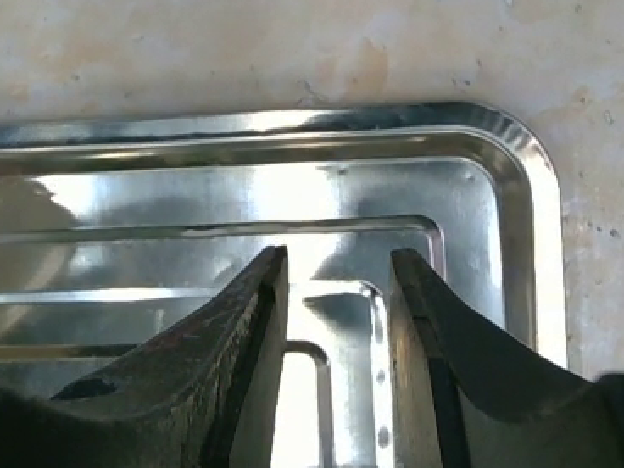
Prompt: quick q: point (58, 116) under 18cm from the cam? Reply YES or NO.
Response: NO.

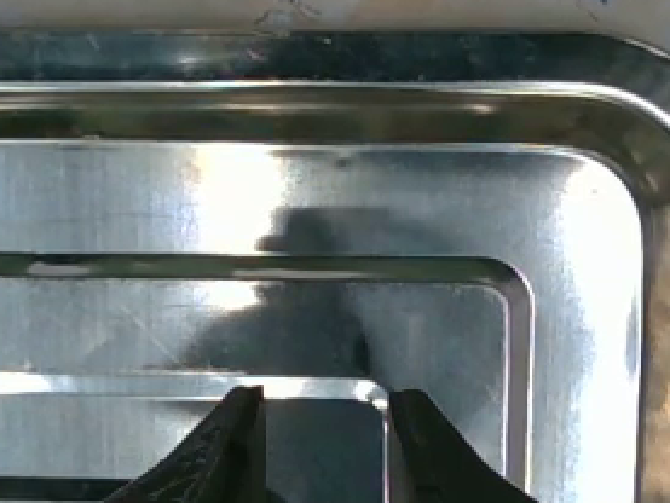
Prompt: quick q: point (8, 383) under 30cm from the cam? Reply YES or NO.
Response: YES.

